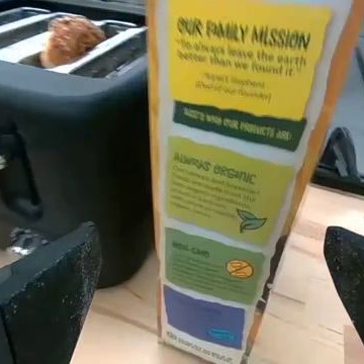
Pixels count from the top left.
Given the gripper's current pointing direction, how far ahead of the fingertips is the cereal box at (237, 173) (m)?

0.025 m.

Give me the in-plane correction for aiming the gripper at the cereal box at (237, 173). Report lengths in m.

0.010 m to the right; 0.015 m up.

